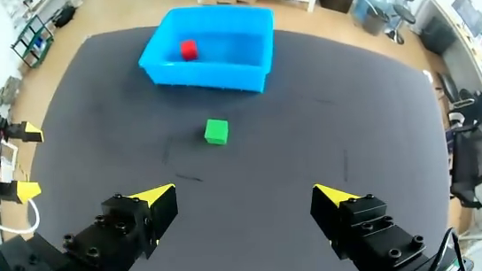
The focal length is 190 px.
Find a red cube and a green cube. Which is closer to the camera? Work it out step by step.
Red cube: at (189, 50), depth ≈ 33.4 cm
Green cube: at (215, 132), depth ≈ 27.6 cm
Comparison: 27.6 < 33.4
Answer: green cube
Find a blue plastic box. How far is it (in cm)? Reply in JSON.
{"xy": [210, 76], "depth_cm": 30.0}
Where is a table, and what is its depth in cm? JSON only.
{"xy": [348, 120], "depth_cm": 31.7}
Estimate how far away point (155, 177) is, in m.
0.273
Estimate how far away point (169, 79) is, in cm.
31.8
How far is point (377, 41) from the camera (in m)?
1.422
